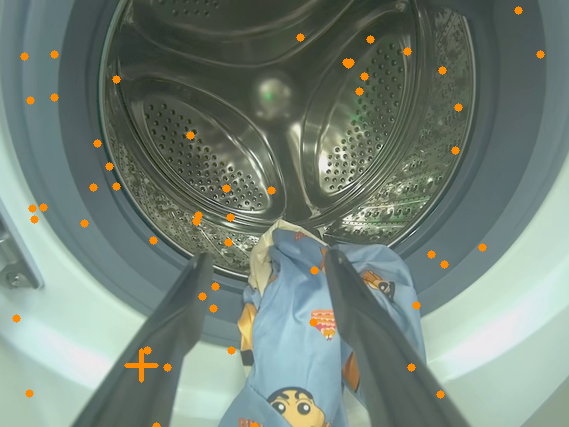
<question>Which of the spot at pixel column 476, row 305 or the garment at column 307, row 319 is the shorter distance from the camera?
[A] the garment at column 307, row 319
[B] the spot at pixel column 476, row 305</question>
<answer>A</answer>
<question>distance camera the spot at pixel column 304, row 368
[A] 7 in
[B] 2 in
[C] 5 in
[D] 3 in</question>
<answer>A</answer>
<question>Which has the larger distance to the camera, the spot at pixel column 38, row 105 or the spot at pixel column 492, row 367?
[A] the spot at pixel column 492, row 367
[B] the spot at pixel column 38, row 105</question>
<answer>A</answer>
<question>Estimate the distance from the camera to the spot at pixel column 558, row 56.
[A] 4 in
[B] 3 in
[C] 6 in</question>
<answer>C</answer>
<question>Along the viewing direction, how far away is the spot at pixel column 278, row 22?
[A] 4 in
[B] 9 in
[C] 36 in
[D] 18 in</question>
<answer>D</answer>
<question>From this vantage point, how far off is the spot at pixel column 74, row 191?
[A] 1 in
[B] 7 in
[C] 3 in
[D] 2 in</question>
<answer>B</answer>
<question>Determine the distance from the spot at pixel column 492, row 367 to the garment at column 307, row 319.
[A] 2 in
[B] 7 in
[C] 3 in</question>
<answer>B</answer>
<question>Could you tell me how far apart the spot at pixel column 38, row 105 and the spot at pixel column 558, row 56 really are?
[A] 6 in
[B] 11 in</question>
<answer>B</answer>
